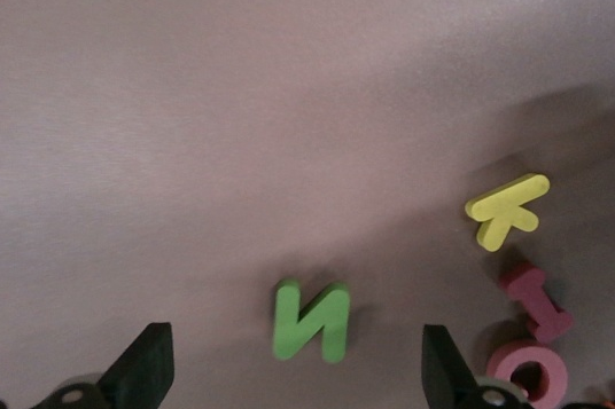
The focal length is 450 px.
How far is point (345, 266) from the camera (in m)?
0.19
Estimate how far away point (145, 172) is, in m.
0.18
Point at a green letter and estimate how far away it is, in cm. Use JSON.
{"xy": [325, 315], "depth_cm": 18.0}
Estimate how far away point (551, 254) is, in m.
0.19
